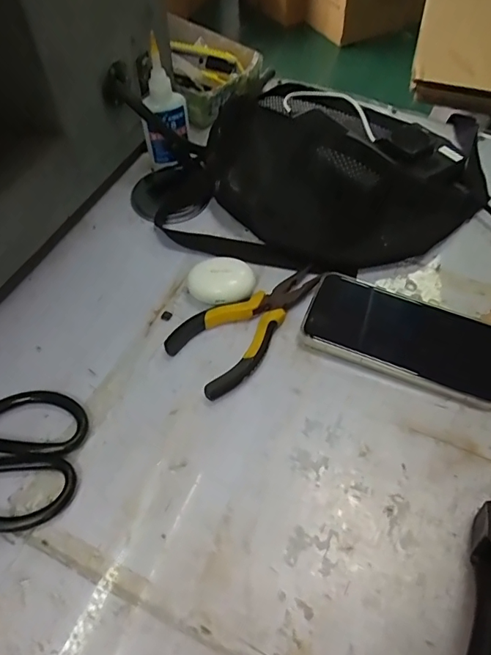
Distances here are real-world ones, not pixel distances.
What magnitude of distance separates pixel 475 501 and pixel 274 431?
0.148m

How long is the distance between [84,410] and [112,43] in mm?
335

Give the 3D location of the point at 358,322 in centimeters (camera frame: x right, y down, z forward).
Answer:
(9.4, -0.4, 39.4)

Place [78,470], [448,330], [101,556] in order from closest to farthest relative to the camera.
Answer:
[101,556] < [78,470] < [448,330]

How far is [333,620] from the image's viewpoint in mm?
292

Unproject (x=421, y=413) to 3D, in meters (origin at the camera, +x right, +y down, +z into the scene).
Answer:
(0.138, 0.068, 0.372)

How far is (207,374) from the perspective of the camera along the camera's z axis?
0.389m

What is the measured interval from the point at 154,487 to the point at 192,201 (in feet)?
0.959

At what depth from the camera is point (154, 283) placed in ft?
1.442

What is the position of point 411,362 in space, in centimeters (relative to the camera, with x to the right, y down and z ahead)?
(13.2, 2.8, 37.7)

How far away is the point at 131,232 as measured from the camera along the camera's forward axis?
1.570ft

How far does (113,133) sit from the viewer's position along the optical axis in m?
0.469

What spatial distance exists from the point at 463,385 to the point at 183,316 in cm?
23.5

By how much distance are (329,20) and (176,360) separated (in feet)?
8.584

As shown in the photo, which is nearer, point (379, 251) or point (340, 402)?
point (340, 402)

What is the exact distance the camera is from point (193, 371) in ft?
1.280

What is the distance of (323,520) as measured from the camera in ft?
1.067

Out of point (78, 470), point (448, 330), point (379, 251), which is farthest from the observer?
point (379, 251)

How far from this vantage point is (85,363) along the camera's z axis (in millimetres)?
395

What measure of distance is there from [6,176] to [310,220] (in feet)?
0.934

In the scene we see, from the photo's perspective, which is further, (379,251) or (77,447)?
(379,251)

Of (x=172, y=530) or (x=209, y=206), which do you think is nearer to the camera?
(x=172, y=530)

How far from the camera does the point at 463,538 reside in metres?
0.318
